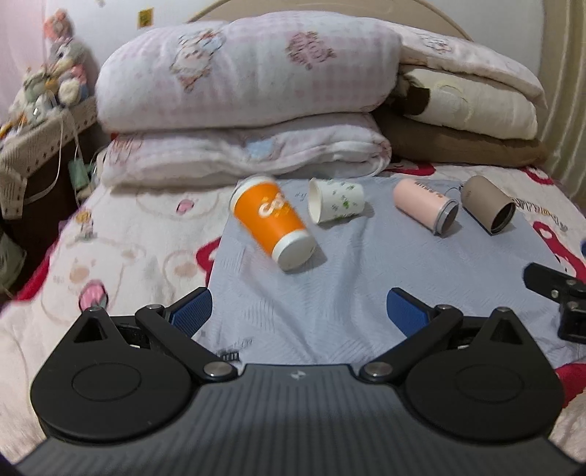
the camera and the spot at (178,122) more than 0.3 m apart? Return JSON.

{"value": true}

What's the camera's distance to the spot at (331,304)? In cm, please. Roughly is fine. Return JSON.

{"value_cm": 32}

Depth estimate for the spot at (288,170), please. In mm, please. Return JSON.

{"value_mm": 532}

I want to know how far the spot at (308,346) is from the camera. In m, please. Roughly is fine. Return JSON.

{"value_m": 0.28}

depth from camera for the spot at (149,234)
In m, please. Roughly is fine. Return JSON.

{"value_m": 0.44}

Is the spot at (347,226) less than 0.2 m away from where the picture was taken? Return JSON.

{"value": false}

